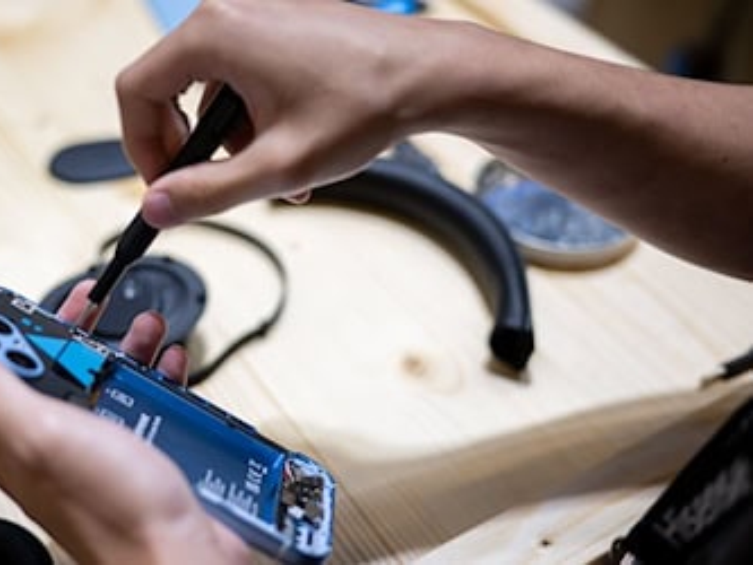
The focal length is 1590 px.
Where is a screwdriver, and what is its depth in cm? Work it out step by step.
Position in the image: (186, 157)
Edges: (78, 326), (234, 91)
Apparent span = sqrt((234 - 78)^2 + (326 - 91)^2) = 282 px
Actual span ≈ 12.5 cm
Depth = focal length * actual span / apparent span = 1590 * 12.5 / 282 = 70.5 cm
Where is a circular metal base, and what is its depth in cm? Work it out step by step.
Position in the image: (550, 222)
Edges: (478, 181), (618, 258)
Apparent span = sqrt((618 - 478)^2 + (258 - 181)^2) = 160 px
Actual span ≈ 8.9 cm
Depth = focal length * actual span / apparent span = 1590 * 8.9 / 160 = 88.4 cm
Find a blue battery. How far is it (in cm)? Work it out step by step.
Position in the image: (197, 439)
Edges: (107, 378), (279, 496)
Apparent span = sqrt((279 - 107)^2 + (496 - 378)^2) = 209 px
Actual span ≈ 8.7 cm
Depth = focal length * actual span / apparent span = 1590 * 8.7 / 209 = 66.2 cm
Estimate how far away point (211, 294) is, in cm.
85.0
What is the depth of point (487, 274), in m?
0.854
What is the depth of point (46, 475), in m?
0.604
